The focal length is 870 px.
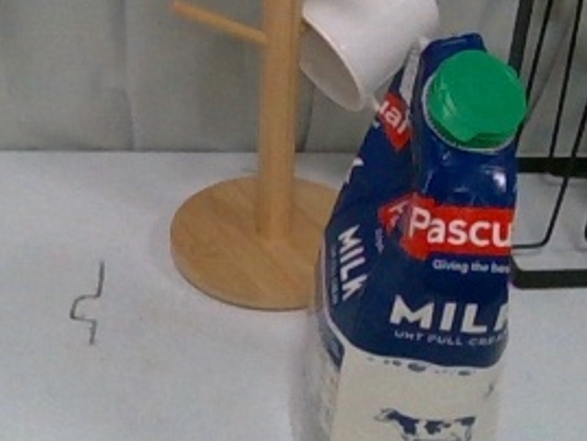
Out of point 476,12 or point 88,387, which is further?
point 476,12

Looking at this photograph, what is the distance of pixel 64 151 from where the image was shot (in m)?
0.63

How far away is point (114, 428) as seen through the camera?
1.382 ft

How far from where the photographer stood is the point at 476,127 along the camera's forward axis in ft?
0.90

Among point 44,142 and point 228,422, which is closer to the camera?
point 228,422

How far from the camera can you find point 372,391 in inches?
13.01

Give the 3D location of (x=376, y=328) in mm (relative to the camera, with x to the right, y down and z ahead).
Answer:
(29, 38, 313)

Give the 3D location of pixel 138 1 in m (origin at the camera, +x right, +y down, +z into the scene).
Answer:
(-0.097, -0.137, 0.532)

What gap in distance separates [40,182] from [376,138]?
0.32m

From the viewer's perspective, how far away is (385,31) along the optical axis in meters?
0.47

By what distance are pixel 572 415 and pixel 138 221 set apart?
11.13 inches

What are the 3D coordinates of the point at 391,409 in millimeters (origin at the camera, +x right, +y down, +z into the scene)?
(36, 70, 336)

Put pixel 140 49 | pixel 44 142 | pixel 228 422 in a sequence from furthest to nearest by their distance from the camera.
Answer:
1. pixel 44 142
2. pixel 140 49
3. pixel 228 422

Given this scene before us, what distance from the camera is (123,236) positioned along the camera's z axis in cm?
54.9

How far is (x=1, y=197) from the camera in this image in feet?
1.90

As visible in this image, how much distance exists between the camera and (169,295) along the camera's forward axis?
0.50 metres

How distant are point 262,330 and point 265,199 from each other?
3.11 inches

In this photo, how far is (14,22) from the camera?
1.779 ft

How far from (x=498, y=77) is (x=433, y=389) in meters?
0.12

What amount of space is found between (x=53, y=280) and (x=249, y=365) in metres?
0.13

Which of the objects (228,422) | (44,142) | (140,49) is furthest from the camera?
(44,142)

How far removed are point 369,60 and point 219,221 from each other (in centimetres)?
14.4
